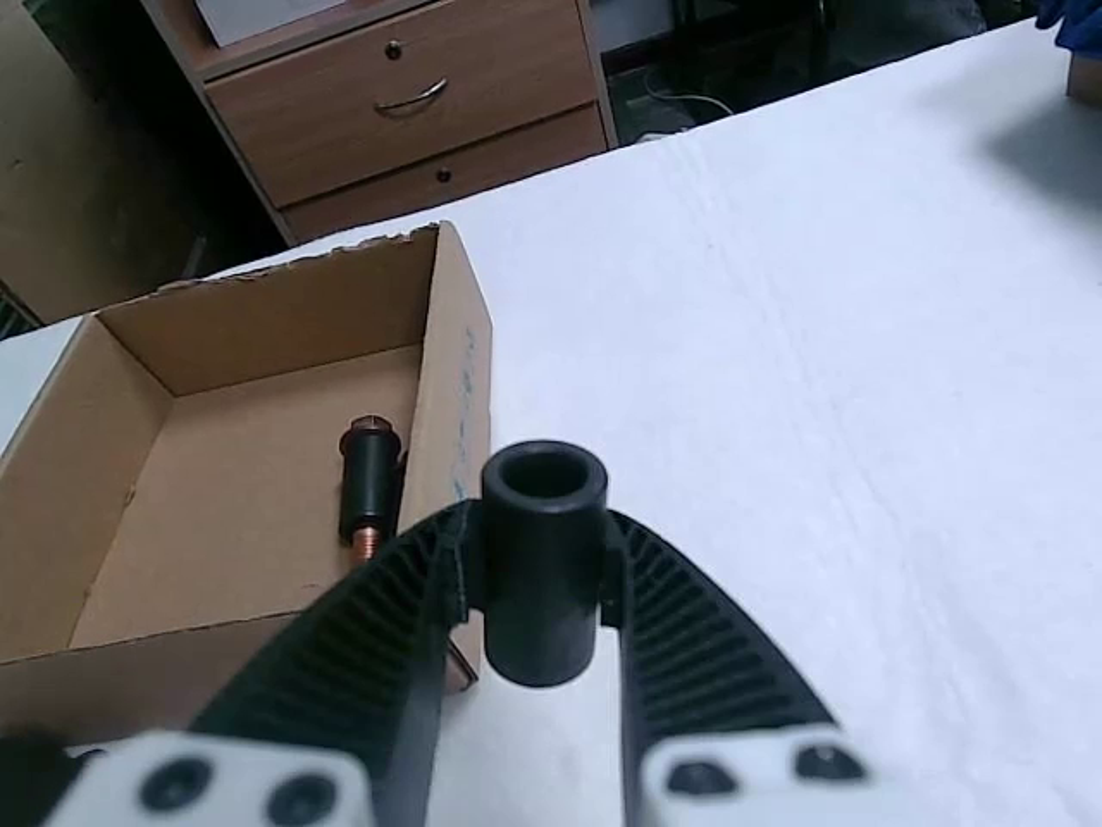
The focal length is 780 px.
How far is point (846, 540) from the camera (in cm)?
20.6
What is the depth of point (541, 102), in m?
0.899
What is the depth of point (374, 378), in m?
0.296
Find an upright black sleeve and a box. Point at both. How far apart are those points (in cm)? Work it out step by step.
Upright black sleeve: pixel (546, 552), depth ≈ 11.6 cm
Box: pixel (260, 467), depth ≈ 28.3 cm
Gap in the image plane ≈ 10.3 cm
Depth gap = 28.3 − 11.6 = 16.7 cm
Total distance = √(gap in the image plane² + depth gap²) = √(10.3² + 16.7²) = 19.6 cm
